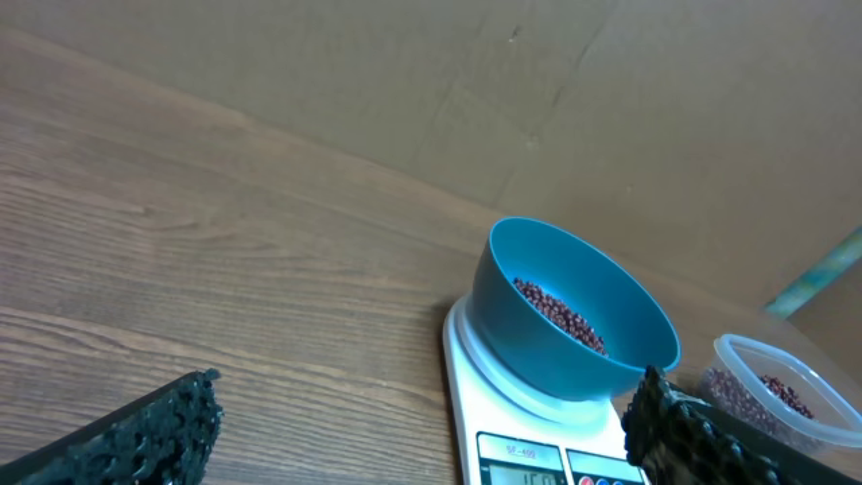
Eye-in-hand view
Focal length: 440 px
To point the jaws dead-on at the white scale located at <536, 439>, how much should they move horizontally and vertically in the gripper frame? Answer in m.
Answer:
To line the gripper up with the white scale located at <536, 439> in its own frame, it should move 0.073 m to the right and 0.185 m down.
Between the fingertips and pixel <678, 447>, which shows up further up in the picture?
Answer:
The fingertips are further up in the picture.
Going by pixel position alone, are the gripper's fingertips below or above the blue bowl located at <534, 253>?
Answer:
The gripper's fingertips appear below the blue bowl located at <534, 253> in the photo.
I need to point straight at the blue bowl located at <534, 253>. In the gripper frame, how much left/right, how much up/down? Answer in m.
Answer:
To line the gripper up with the blue bowl located at <534, 253> in its own frame, it should move 0.096 m to the right and 0.120 m down.
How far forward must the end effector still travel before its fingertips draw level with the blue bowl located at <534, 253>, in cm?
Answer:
30.0 cm from the fingertips.
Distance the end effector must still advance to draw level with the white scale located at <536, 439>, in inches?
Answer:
The white scale located at <536, 439> is 5.6 in ahead.
